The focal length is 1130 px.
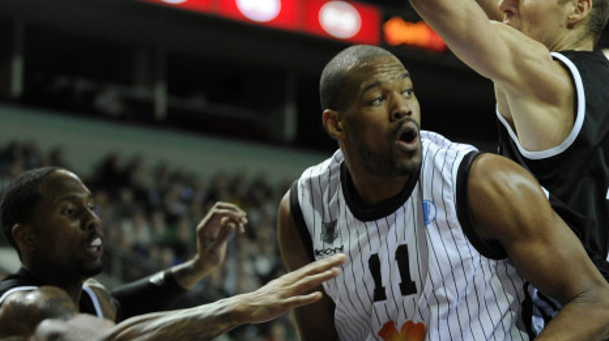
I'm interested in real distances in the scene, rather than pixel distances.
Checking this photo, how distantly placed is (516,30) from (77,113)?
19161mm

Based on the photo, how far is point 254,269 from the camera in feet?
57.0

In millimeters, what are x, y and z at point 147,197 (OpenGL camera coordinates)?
(-2705, -470, -19593)

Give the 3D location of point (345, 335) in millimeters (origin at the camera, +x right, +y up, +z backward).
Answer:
(156, -619, -4257)

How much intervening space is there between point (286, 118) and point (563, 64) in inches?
918

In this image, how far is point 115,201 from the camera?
19181 mm

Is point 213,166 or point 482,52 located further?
point 213,166

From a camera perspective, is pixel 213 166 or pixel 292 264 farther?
pixel 213 166

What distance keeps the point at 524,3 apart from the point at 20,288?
2259 mm

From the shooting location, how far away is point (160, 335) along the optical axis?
12.2ft

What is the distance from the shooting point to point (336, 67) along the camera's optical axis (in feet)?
12.8

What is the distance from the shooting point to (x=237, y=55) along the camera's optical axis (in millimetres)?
25743

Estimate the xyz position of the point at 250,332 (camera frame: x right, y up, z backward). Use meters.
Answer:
(-0.77, -2.30, -16.13)

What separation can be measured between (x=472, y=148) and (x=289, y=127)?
23.2m

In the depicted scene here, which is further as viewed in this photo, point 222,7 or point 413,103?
point 222,7

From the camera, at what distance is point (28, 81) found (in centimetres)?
2428

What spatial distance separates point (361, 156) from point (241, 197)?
1717 cm

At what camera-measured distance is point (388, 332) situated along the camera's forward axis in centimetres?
399

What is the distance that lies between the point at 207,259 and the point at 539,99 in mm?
2119

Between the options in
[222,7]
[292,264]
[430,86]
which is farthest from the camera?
[430,86]

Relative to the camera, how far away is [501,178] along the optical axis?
3.64 m

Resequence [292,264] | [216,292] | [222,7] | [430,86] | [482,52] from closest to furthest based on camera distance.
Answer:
[482,52] < [292,264] < [216,292] < [222,7] < [430,86]

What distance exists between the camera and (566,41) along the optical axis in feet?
13.9
